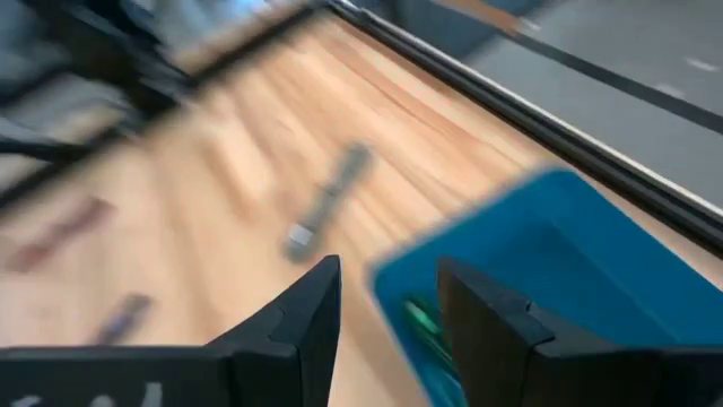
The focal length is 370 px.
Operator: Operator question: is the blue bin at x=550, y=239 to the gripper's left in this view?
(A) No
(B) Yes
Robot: A
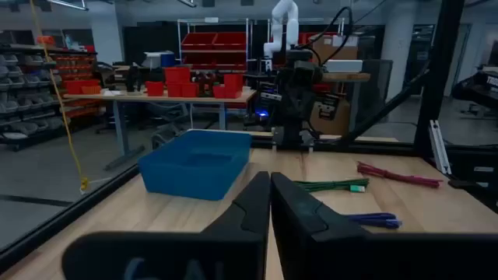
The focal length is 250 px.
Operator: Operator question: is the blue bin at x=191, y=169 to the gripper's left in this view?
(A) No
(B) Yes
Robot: B
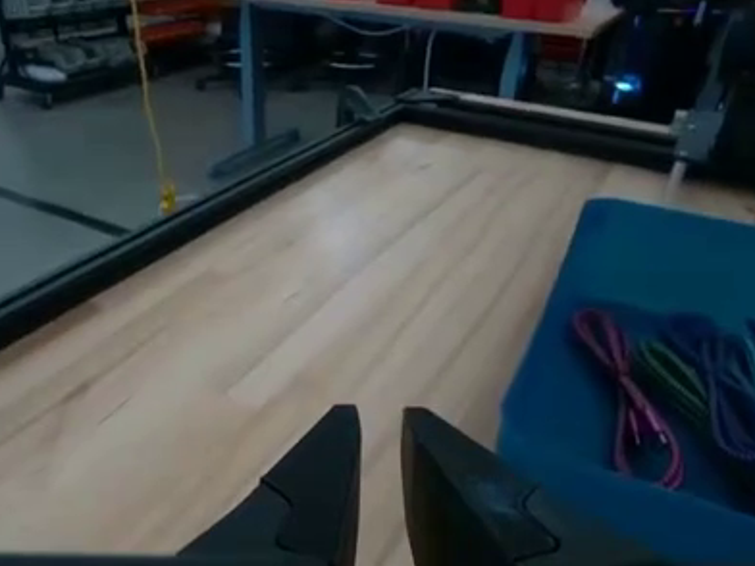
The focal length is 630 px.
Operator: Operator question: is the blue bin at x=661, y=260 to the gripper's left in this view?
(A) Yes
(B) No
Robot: B
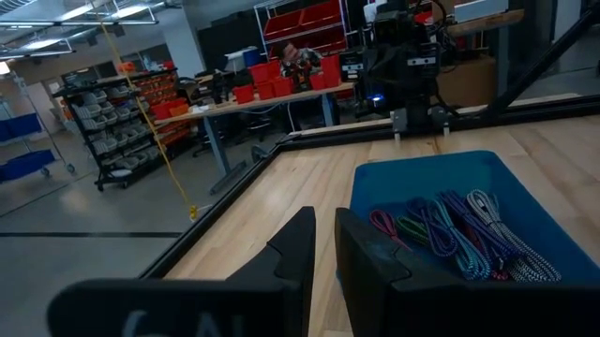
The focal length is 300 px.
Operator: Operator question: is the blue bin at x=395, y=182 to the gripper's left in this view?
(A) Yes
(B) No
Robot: B
